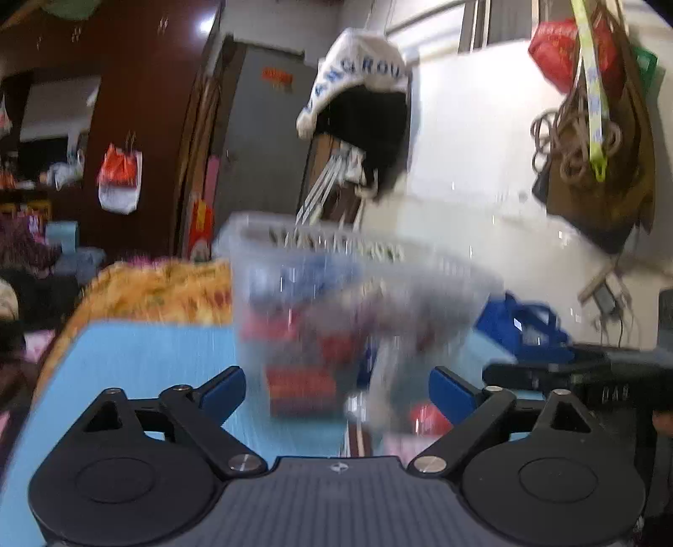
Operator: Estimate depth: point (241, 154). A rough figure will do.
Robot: Roughly 236 centimetres
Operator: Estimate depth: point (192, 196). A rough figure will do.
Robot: Roughly 222 centimetres
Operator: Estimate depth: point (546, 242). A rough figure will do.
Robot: Roughly 71 centimetres
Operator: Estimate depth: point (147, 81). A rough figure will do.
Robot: Roughly 154 centimetres
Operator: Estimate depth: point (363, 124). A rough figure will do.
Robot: Roughly 123 centimetres
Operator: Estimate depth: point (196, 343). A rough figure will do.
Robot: Roughly 32 centimetres
